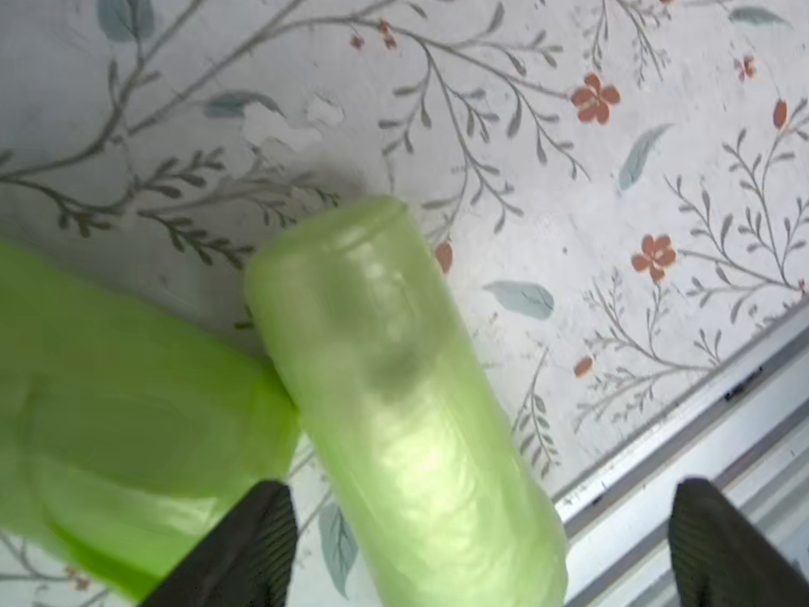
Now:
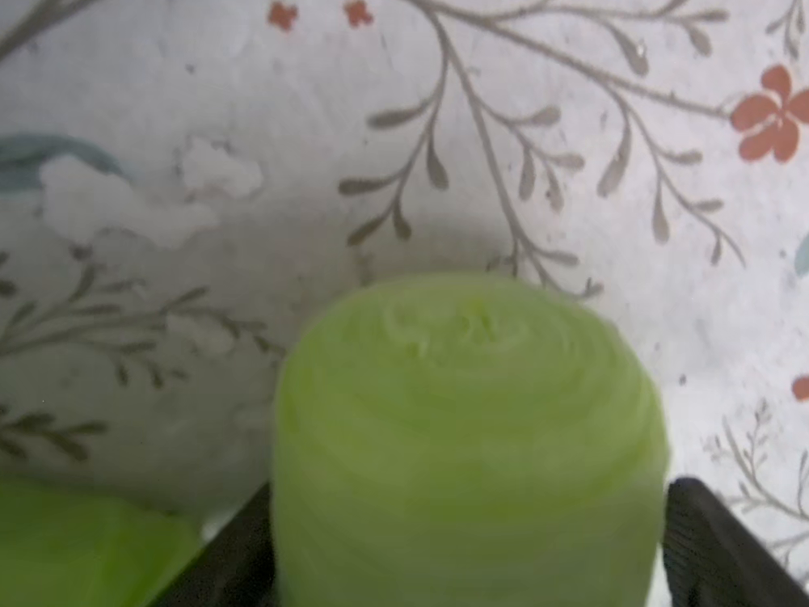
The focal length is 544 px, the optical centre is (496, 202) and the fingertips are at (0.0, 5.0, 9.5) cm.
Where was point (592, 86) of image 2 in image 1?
[500, 80]
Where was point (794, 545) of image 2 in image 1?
[654, 382]
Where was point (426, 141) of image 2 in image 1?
[420, 103]
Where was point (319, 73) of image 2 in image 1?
[371, 68]
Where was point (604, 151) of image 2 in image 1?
[508, 113]
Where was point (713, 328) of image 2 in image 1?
[578, 218]
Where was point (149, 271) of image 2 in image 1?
[286, 161]
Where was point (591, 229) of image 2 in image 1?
[505, 154]
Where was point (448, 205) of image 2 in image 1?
[431, 137]
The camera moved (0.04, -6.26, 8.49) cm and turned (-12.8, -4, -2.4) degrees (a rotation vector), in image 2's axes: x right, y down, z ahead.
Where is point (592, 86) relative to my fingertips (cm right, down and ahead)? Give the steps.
Match in image 1: (500, 80)
Lens distortion: small
Without the rotation = (500, 80) rotated by (12.8, 4, 2.4) degrees = (548, -56)
Disparity in y = -56 - 86 = -142 px
Pixels from centre = -56 - 202 = -258 px
Depth = (focal length * move down - pixels from centre * move ahead) / disparity = (544 * (-6.26) - (-258) * 8.49) / (-142) = (-3405.44 - (-2190.42)) / (-142) = -1215.02 / (-142) = 8.6 cm
Right of the camera = (x - centre x) * depth / focal length = (592 - 496) * 8.6 / 544 = 1.5 cm
Down from the camera = (y - centre y) * depth / focal length = (86 - 202) * 8.6 / 544 = -1.8 cm
From the fingertips = (right, down, depth) - fingertips = (1.5, -1.8, 8.6) - (0.0, 5.0, 9.5) = (1.5, -6.8, -0.9) cm
Between the fingers? no
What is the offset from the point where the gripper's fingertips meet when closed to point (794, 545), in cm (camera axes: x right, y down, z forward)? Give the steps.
Match in image 1: (654, 382)
Lens distortion: small
Without the rotation = (654, 382) rotated by (12.8, 4, 2.4) degrees = (682, 264)
Disparity in y = 264 - 545 = -281 px
Pixels from centre = 264 - 202 = 62 px
Depth = (focal length * move down - pixels from centre * move ahead) / disparity = (544 * (-6.26) - 62 * 8.49) / (-281) = (-3405.44 - 526.38) / (-281) = -3931.82 / (-281) = 14.0 cm
Right of the camera ~ 7.8 cm
Down from the camera ~ 8.3 cm
From the fingertips = (right, down, depth) - fingertips = (7.8, 8.3, 14.0) - (0.0, 5.0, 9.5) = (7.8, 3.3, 4.5) cm
Between the fingers? no
